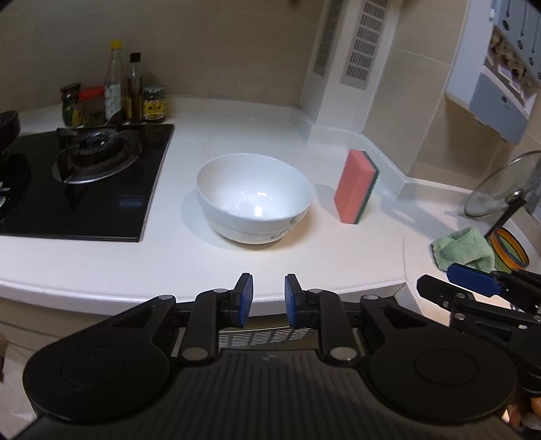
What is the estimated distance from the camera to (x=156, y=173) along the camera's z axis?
422 mm

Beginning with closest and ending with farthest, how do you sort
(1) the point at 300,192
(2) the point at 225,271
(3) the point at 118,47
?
(2) the point at 225,271, (1) the point at 300,192, (3) the point at 118,47

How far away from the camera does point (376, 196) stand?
0.527m

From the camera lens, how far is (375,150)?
593 millimetres

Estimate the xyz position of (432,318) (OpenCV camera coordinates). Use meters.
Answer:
(0.240, 0.144, 0.301)

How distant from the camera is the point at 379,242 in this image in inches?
16.06

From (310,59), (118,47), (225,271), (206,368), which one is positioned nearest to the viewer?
(206,368)

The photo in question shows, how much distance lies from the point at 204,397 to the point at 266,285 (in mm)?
260

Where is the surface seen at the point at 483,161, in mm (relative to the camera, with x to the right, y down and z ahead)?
(610, -171, 522)

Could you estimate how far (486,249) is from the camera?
328 mm

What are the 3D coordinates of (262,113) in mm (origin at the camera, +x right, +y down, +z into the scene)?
(-25, -327, 725)

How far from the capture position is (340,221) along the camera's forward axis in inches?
16.93

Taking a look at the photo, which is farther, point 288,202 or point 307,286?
point 288,202

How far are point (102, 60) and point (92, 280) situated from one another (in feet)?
2.147

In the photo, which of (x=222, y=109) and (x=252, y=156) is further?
(x=222, y=109)

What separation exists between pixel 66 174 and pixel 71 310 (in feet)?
0.845

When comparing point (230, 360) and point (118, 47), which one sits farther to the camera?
point (118, 47)

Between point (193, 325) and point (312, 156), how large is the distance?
58.0cm

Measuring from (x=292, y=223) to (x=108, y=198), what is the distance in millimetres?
295

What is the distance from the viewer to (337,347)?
0.061 meters

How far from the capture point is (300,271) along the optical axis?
0.329 meters

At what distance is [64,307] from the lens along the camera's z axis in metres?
0.228

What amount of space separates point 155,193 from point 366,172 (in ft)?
1.115
